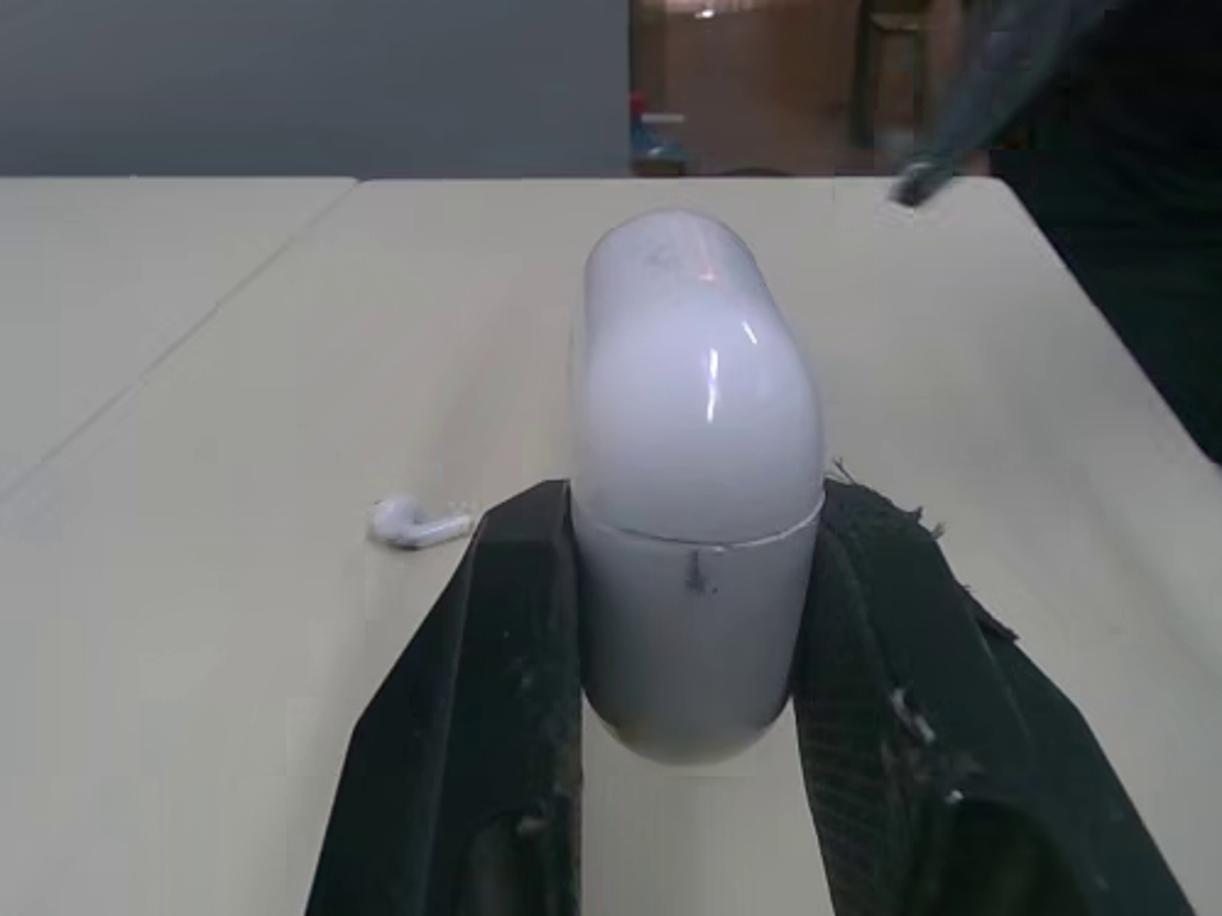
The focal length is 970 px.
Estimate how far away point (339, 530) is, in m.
0.29
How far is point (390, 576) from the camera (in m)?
0.27
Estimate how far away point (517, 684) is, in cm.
6.5
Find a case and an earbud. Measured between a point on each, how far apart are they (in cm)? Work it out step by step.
Case: pixel (696, 478), depth: about 7.0 cm
Earbud: pixel (410, 525), depth: about 28.3 cm
Offset across the image: about 6.8 cm
Depth offset = 28.3 - 7.0 = 21.3 cm
Total distance = sqrt(offset across the image^2 + depth offset^2) = sqrt(6.8^2 + 21.3^2) = 22.4 cm
